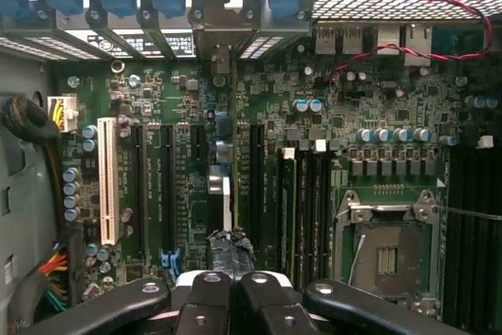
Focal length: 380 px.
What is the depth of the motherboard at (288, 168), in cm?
27.0
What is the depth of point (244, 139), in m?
0.261
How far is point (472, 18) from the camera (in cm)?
22.5
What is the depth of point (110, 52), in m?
0.227
